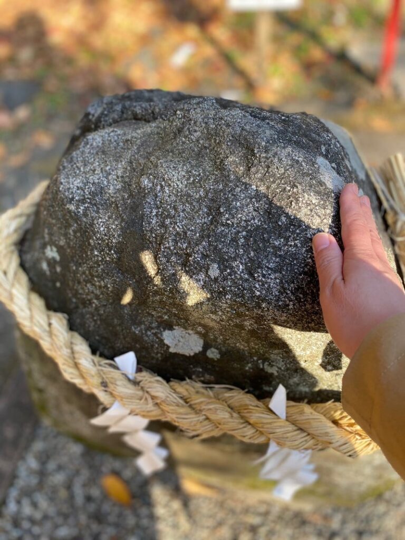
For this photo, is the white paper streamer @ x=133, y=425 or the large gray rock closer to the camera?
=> The large gray rock
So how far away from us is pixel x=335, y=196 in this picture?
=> 875 mm
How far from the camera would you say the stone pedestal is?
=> 1180 mm
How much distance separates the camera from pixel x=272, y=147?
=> 893 mm
